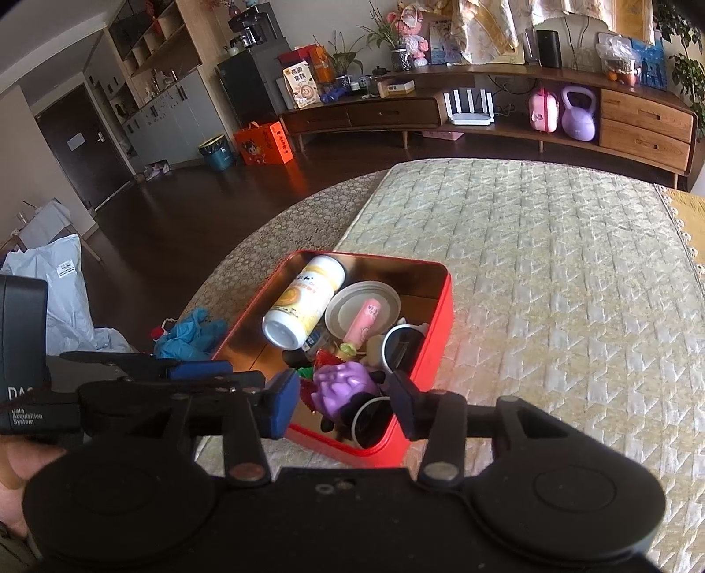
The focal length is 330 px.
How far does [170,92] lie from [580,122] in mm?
3297

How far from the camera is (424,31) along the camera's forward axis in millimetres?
1350

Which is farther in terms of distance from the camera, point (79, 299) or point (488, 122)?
point (488, 122)

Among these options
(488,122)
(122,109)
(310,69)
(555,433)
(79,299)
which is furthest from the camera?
(122,109)

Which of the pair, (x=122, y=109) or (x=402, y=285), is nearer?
(x=402, y=285)

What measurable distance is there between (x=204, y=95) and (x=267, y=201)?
1.42 meters

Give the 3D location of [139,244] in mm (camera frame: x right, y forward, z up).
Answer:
(-1609, 2171, 436)

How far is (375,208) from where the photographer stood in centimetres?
49.5

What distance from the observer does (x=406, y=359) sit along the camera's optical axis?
24.7 centimetres

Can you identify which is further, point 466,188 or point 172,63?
point 172,63

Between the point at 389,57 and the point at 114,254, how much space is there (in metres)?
2.58

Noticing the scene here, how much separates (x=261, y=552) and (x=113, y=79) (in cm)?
492.0

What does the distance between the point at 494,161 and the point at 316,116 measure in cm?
173.8

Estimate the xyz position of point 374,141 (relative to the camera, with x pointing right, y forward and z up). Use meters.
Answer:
(0.186, 1.962, 1.036)

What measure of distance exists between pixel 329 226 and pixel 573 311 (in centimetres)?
37.1

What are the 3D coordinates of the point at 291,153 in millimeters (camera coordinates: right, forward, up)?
(-389, 2155, 1047)

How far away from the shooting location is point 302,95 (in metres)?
1.88

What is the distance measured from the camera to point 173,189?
9.236 ft

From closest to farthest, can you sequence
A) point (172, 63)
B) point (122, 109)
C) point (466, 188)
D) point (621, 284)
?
point (621, 284)
point (466, 188)
point (172, 63)
point (122, 109)

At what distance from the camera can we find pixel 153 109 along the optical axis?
2726 mm

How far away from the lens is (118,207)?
3.39 meters

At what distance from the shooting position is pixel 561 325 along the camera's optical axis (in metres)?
0.27

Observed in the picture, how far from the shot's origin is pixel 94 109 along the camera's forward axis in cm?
311.4
